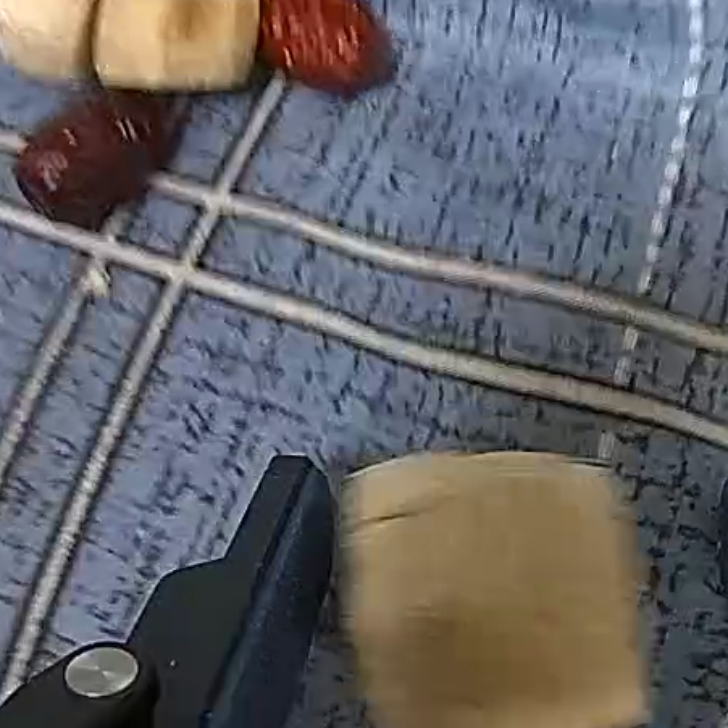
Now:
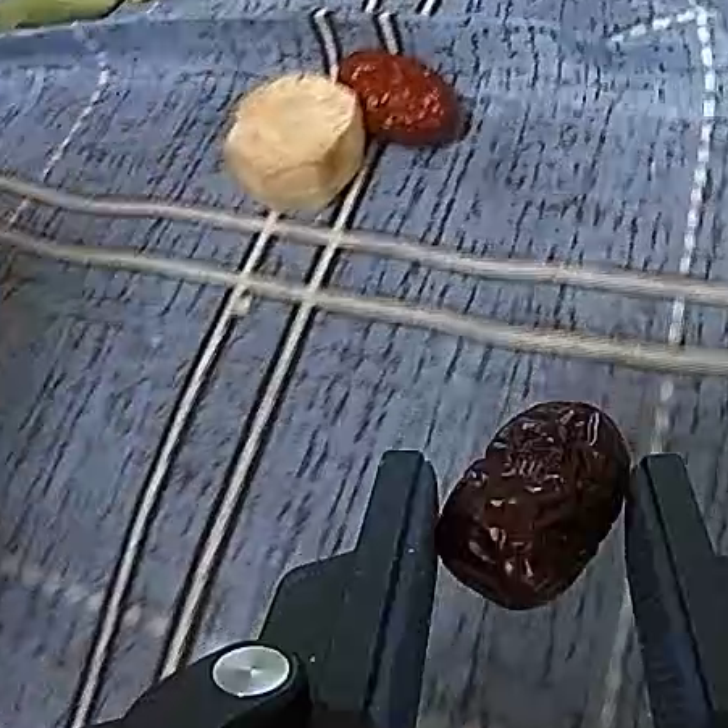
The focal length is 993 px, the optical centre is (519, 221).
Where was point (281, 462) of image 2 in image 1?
[132, 486]
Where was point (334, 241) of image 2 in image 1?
[217, 205]
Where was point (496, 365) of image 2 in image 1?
[400, 389]
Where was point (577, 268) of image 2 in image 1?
[509, 271]
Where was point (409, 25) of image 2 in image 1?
out of view
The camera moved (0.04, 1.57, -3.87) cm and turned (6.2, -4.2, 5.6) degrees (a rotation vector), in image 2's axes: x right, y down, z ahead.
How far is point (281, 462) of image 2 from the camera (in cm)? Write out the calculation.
Same point in image 1: (132, 486)
Lens distortion: too large to triangulate
Depth by eye ~ 17.1 cm
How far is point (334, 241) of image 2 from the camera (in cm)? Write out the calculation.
Same point in image 1: (217, 205)
Lens distortion: too large to triangulate
Depth by eye ~ 20.2 cm
